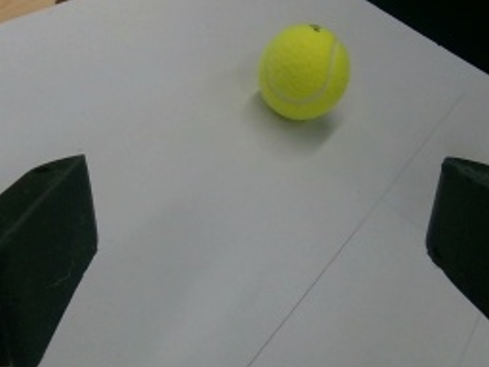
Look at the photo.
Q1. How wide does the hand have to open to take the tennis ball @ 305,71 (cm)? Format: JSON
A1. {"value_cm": 6.2}

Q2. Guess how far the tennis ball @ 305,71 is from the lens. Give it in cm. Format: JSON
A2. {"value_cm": 27.6}

